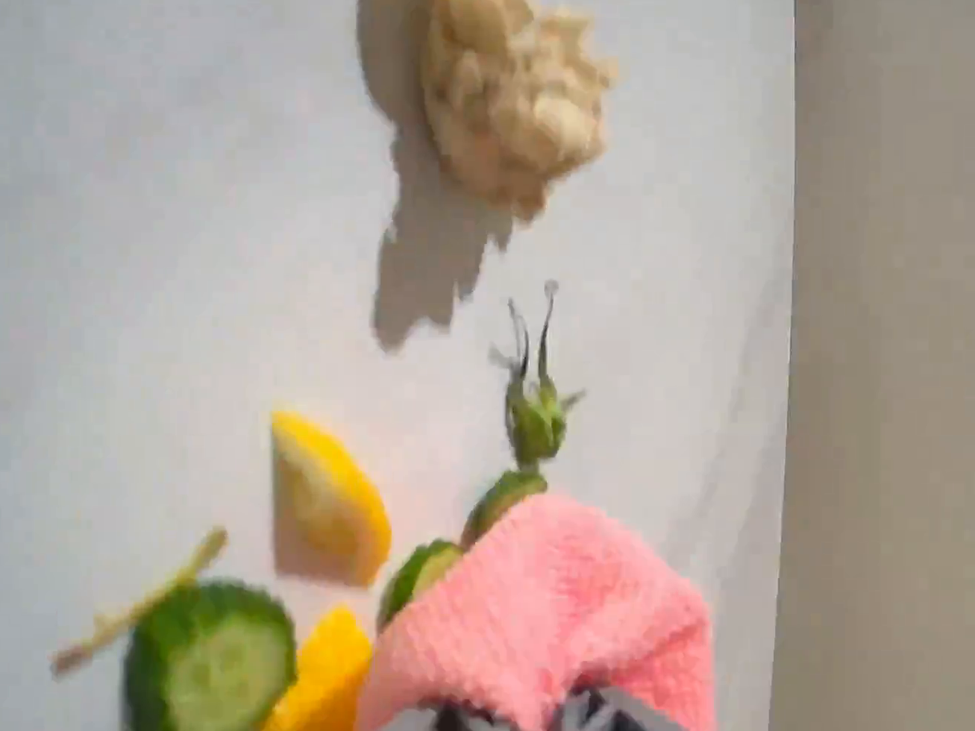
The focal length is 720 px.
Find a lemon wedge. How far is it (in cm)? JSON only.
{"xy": [328, 513], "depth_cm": 12.0}
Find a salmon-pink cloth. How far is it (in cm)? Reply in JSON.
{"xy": [535, 612], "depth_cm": 11.3}
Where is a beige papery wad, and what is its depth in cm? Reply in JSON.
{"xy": [513, 83], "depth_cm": 13.1}
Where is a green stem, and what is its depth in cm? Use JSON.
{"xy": [535, 414], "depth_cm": 18.6}
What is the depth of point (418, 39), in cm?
13.9
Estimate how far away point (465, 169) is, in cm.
14.5
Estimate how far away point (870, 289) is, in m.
0.80
